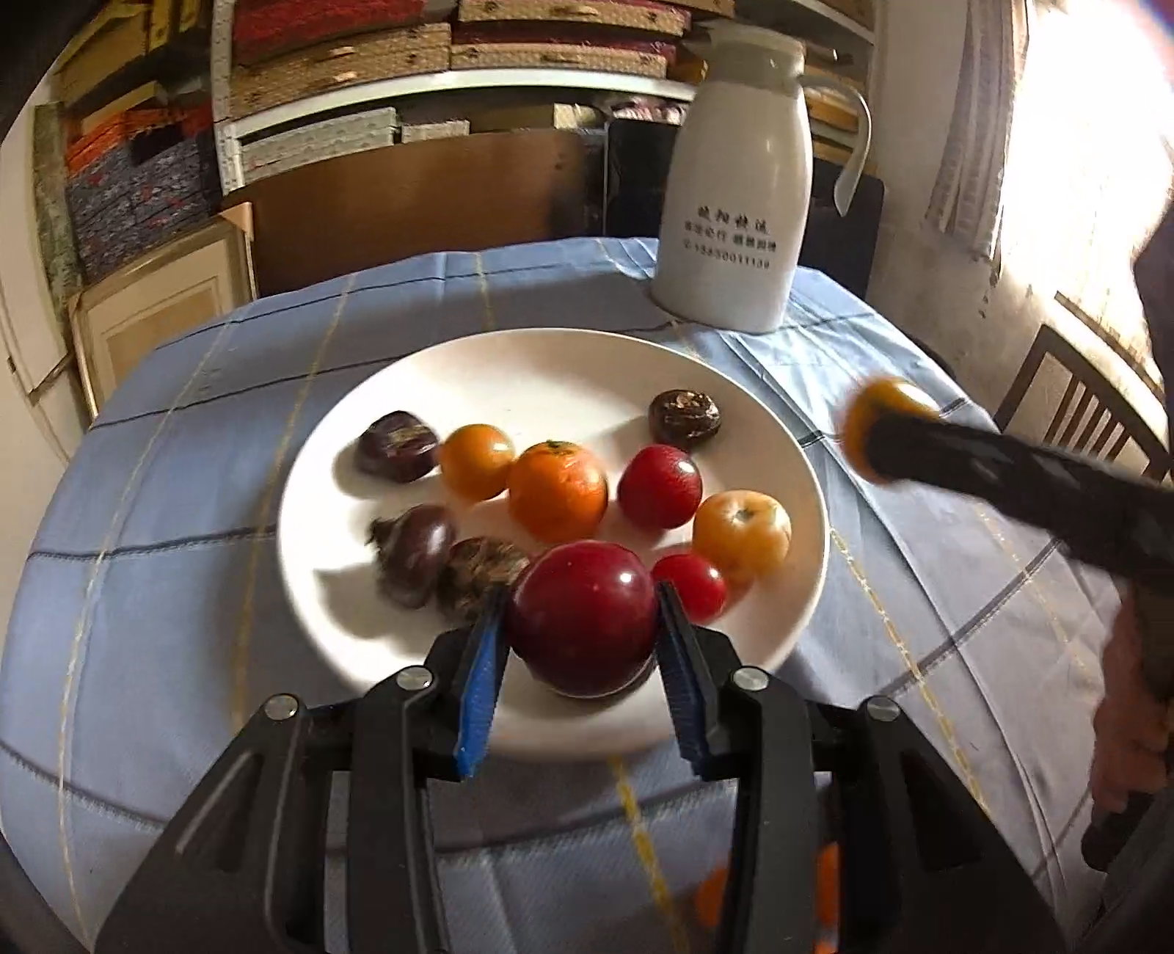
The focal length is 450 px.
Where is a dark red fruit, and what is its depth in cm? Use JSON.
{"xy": [583, 616], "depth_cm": 9.8}
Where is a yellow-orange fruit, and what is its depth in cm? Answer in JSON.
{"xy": [742, 533], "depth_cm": 17.2}
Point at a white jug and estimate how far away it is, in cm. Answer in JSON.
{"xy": [734, 191], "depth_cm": 30.1}
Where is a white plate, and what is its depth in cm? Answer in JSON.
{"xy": [528, 367], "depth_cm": 28.9}
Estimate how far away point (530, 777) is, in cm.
13.8
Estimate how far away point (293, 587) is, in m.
0.142
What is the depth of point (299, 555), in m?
0.159
